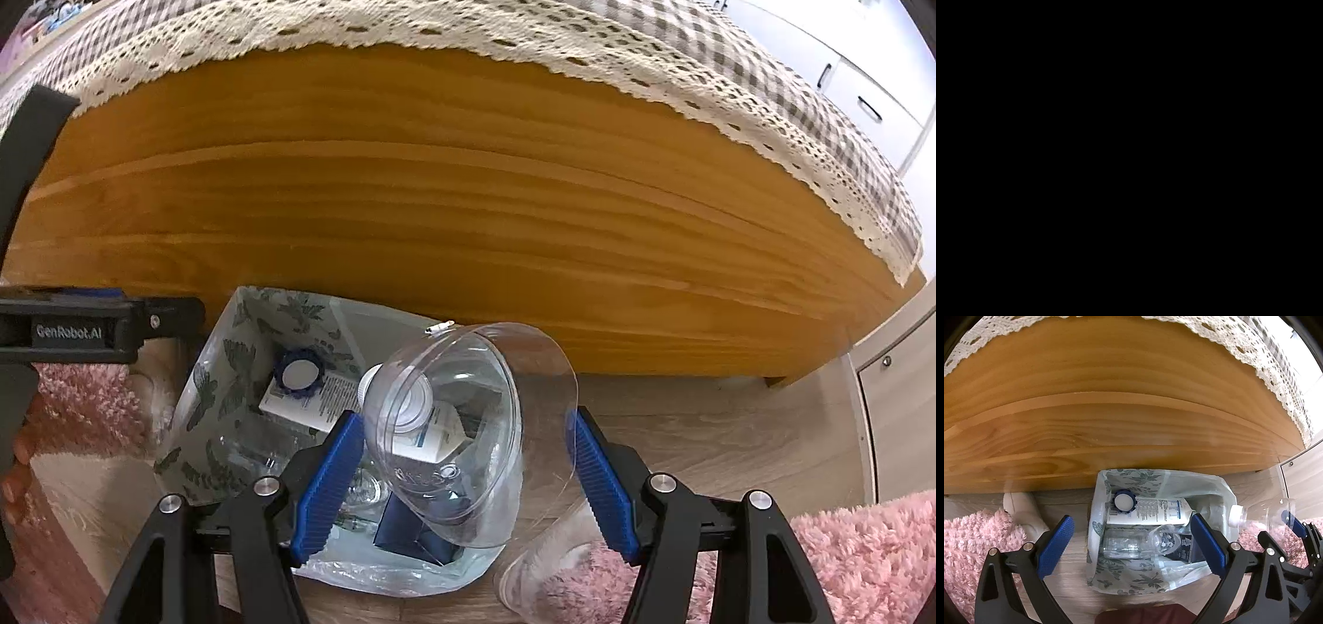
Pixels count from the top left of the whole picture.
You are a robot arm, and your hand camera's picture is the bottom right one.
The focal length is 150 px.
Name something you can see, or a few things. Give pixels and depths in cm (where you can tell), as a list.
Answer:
- blue-rimmed cap [1124, 502]: 31.8 cm
- pink shaggy rug [974, 541]
- bin [1098, 506]: 21.1 cm
- white bottle [1157, 510]: 33.1 cm
- dark blue carton [1185, 551]: 26.2 cm

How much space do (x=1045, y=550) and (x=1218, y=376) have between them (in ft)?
0.531

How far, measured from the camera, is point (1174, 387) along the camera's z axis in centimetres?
8.9

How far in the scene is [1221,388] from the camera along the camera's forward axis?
86mm

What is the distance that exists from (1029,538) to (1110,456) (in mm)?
252

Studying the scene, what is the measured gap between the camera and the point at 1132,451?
0.605 feet

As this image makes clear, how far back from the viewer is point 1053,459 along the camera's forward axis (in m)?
0.169

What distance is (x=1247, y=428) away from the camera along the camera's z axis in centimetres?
14.7

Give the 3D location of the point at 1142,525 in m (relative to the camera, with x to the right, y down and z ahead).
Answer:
(0.024, 0.111, 0.314)

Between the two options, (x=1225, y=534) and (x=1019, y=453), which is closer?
(x=1019, y=453)

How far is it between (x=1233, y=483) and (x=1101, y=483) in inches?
24.09

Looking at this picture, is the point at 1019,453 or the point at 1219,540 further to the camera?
the point at 1019,453

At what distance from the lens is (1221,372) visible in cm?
7.0

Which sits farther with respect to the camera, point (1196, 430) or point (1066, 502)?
point (1066, 502)

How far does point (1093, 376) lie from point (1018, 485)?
0.950ft

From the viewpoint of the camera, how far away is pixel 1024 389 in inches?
2.50

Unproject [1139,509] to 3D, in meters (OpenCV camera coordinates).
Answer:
(0.019, 0.077, 0.321)

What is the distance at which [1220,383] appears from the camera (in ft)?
0.264
